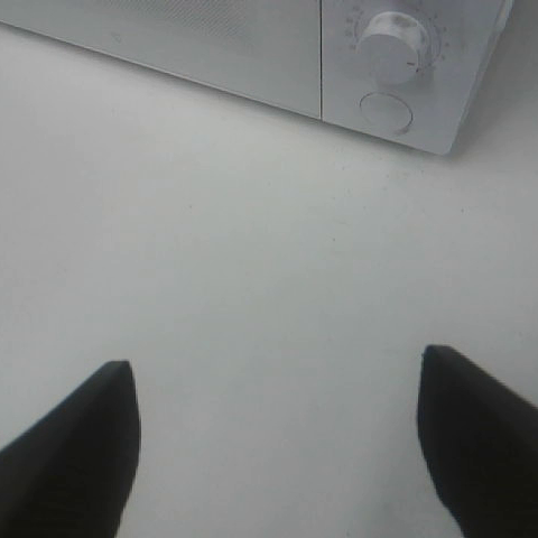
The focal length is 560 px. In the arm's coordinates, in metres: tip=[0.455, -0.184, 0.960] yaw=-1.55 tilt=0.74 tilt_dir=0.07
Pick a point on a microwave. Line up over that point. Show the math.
Microwave: at (389, 70)
Going straight down, the gripper lands at: (271, 442)
Offset right in the picture ~ 0.069 m
Offset up in the picture ~ 0.196 m
Picture right, in the arm's axes = (cos(yaw), sin(yaw)) = (cos(-1.55), sin(-1.55)) = (0.021, -1.000)
Picture up, in the arm's axes = (-sin(yaw), cos(yaw)) = (1.000, 0.021)
Move = offset right * picture right + offset up * picture up = 0.069 * (0.021, -1.000) + 0.196 * (1.000, 0.021) = (0.197, -0.065) m
Goal = tip + move = (0.455, -0.184) + (0.197, -0.065) = (0.652, -0.249) m
Length of the move = sqrt(0.197**2 + (-0.065)**2) = 0.207 m
Already lined up (within 0.02 m)? 0.207 >= 0.02, so no
